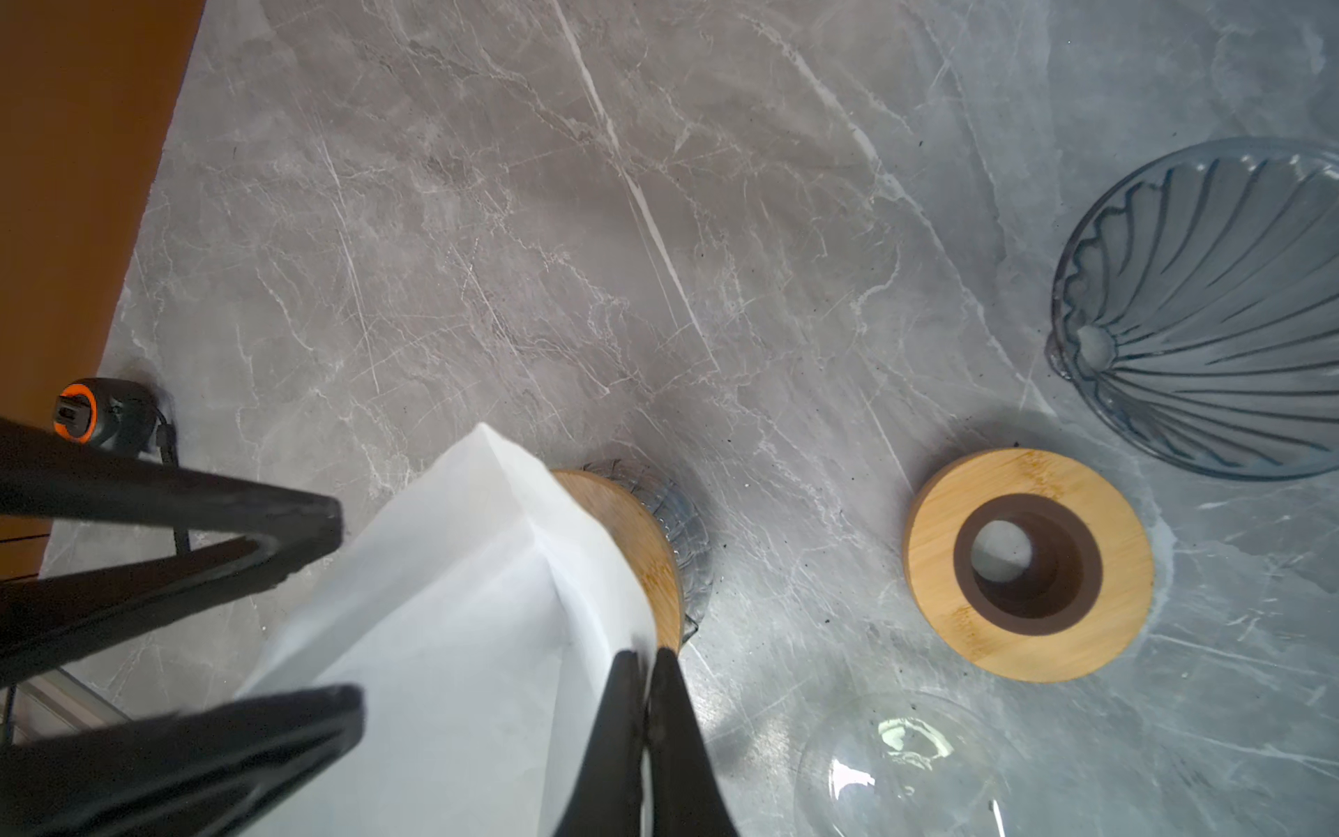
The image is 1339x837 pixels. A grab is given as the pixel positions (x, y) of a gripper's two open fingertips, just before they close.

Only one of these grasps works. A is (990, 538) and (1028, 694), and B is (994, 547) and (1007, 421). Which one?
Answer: A

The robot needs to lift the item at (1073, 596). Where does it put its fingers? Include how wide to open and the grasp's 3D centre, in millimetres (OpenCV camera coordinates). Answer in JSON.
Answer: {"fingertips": [[951, 668], [1003, 554]], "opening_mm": 60, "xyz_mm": [164, 98, 238]}

